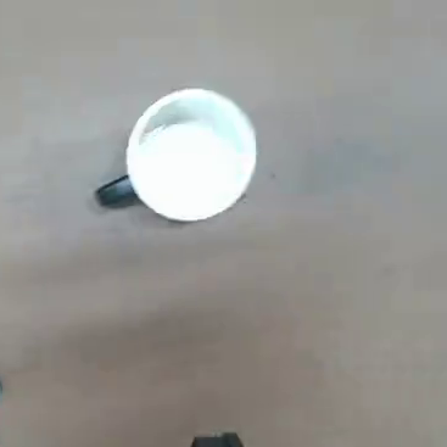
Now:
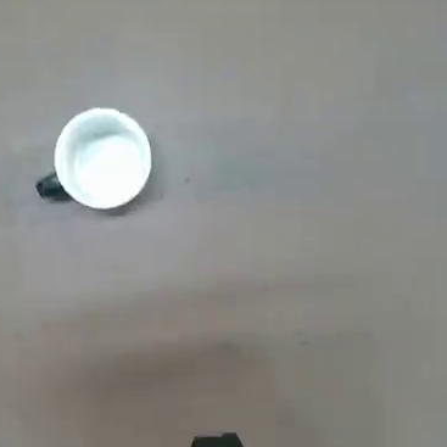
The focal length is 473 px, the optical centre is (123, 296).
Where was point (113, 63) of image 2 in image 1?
[185, 27]
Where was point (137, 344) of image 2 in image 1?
[214, 376]
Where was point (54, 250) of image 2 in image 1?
[112, 268]
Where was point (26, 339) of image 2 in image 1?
[79, 377]
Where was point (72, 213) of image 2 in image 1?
[139, 224]
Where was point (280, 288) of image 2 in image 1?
[385, 302]
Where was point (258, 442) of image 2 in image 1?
out of view
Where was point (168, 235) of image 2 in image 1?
[253, 245]
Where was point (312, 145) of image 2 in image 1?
[430, 127]
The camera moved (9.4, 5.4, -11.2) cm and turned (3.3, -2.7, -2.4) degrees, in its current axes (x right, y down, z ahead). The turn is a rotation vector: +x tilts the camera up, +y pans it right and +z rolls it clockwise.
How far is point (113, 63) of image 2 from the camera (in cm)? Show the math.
In image 1: (185, 27)
Lens distortion: small
Corrected for the turn = (185, 27) rotated by (-3.3, 2.7, 2.4) degrees = (216, 63)
Parallax in x = 216 − 113 = 103 px
Pixels from centre = 216 − 123 = 93 px
Depth = (focal length × move right − pixels from centre × move ahead) / parallax = (473 × 9.4 − 93 × (-11.2)) / 103 = (4446.2 − (-1041.6)) / 103 = 5487.8 / 103 = 53.3 cm
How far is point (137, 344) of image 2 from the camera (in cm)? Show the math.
In image 1: (214, 376)
Lens distortion: small
Corrected for the turn = (214, 376) rotated by (-3.3, 2.7, 2.4) degrees = (234, 410)
Parallax in x = 234 − 137 = 97 px
Pixels from centre = 234 − 123 = 111 px
Depth = (focal length × move right − pixels from centre × move ahead) / parallax = (473 × 9.4 − 111 × (-11.2)) / 97 = (4446.2 − (-1243.2)) / 97 = 5689.4 / 97 = 58.7 cm
